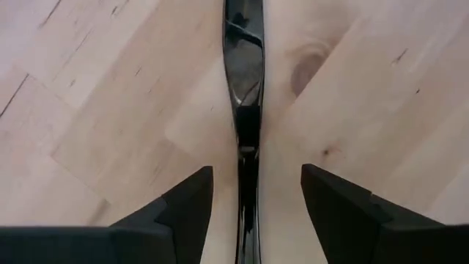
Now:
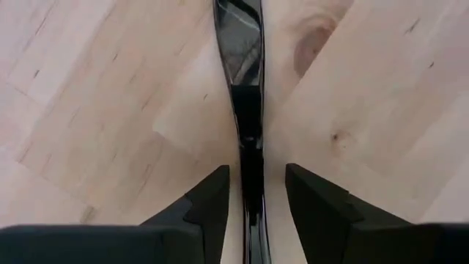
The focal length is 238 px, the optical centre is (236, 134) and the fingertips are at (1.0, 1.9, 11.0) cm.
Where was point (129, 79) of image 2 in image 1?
[147, 91]
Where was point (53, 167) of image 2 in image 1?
[77, 163]
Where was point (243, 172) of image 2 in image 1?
[241, 179]
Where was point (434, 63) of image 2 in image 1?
[420, 89]
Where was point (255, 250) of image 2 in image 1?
[248, 254]
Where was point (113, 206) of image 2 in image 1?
[123, 200]
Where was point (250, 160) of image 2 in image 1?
[246, 168]
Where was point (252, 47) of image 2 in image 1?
[254, 69]
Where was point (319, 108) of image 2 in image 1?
[312, 125]
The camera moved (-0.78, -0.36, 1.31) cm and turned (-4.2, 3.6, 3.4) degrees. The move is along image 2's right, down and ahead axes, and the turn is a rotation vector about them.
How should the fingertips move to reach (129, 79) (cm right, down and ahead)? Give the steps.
Same point in image 1: (147, 91)
Lens distortion: small
Without the rotation = (147, 91) rotated by (4.2, -3.6, -3.4) degrees = (125, 77)
Shift in x = 125 - 129 = -4 px, too small to triangulate
Estimated depth ≈ 10.5 cm
Right of the camera = (x - centre x) × depth / focal length = (129 - 236) × 10.5 / 238 = -4.7 cm
Down from the camera = (y - centre y) × depth / focal length = (79 - 134) × 10.5 / 238 = -2.4 cm
From the fingertips = (right, down, depth) - fingertips = (-4.7, -2.4, 10.5) - (1.0, 1.9, 11.0) = (-5.7, -4.3, -0.5) cm
Is that point where the fingertips would close? no
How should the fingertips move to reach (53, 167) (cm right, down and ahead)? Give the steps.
Same point in image 1: (77, 163)
Lens distortion: small
Without the rotation = (77, 163) rotated by (4.2, -3.6, -3.4) degrees = (57, 156)
Shift in y = 156 - 167 = -11 px
Pixels from centre = 156 - 134 = 22 px
Depth = (focal length × move down - pixels from centre × move ahead) / shift = (238 × (-0.36) - 22 × 1.31) / (-11) = (-85.68 - 28.82) / (-11) = -114.5 / (-11) = 10.4 cm
Right of the camera = (x - centre x) × depth / focal length = (53 - 236) × 10.4 / 238 = -8.0 cm
Down from the camera = (y - centre y) × depth / focal length = (167 - 134) × 10.4 / 238 = 1.4 cm
From the fingertips = (right, down, depth) - fingertips = (-8.0, 1.4, 10.4) - (1.0, 1.9, 11.0) = (-9.0, -0.5, -0.6) cm
Is that point where the fingertips would close? no
